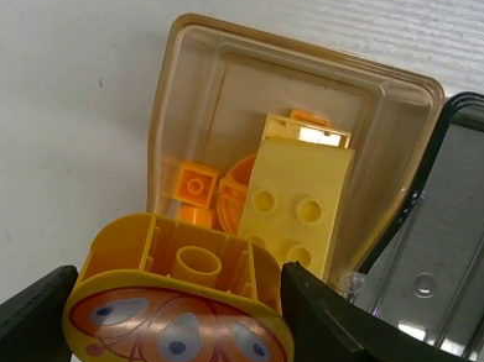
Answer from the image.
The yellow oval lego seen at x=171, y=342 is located 3.3 cm from the end effector's fingertips.
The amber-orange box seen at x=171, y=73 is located 6.1 cm from the end effector's fingertips.
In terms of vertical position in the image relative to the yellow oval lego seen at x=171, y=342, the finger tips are further up.
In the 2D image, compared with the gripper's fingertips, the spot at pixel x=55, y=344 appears lower.
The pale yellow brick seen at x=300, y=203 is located 4.7 cm from the end effector's fingertips.
